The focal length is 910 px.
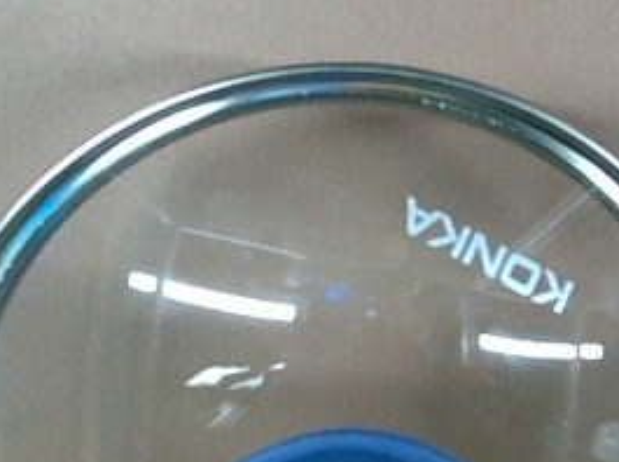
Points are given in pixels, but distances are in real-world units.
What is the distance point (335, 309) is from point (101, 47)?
0.294 feet

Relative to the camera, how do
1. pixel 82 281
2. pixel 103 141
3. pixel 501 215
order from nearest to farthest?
1. pixel 103 141
2. pixel 501 215
3. pixel 82 281

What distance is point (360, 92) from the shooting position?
0.197 meters

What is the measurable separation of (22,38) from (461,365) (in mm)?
140

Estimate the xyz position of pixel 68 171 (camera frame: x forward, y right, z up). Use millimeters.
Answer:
(181, -46, 12)

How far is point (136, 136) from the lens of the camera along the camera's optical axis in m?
0.185

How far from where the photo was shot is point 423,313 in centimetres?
23.0

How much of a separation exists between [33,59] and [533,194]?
0.432 ft

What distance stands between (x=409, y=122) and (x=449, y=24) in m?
0.029

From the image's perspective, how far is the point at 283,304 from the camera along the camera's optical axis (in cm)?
23.6

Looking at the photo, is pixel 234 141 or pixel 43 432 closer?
pixel 234 141

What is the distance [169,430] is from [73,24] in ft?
0.358

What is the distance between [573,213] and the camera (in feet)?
0.720

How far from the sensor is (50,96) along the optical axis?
0.792 feet

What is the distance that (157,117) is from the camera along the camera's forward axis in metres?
0.187

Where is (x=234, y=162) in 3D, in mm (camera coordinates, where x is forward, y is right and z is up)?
(230, -18, 17)

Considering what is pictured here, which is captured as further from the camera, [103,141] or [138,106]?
[138,106]

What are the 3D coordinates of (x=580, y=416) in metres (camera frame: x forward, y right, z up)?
(0.228, 0.070, -0.048)

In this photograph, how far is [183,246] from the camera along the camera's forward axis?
9.35 inches

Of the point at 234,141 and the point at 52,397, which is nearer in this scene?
the point at 234,141

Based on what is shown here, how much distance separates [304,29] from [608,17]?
0.078 metres

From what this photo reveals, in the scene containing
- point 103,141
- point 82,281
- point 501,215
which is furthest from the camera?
point 82,281

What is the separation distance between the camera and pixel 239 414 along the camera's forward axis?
0.244 meters
